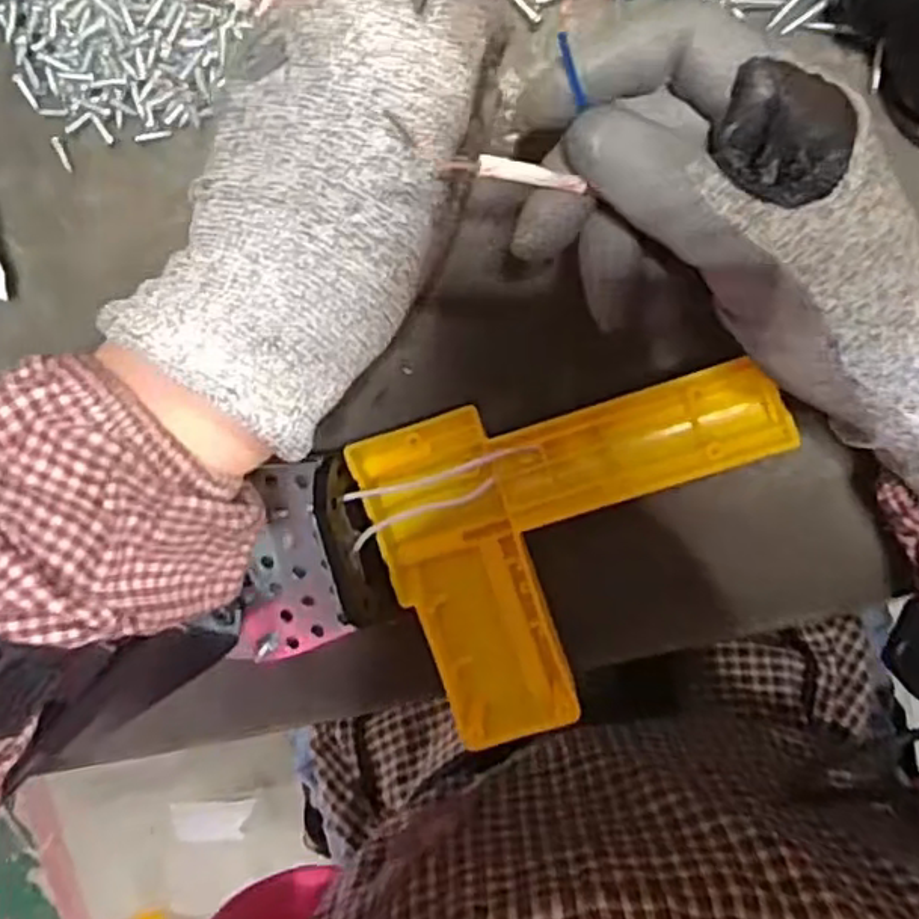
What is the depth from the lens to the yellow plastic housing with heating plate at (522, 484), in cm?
30.2
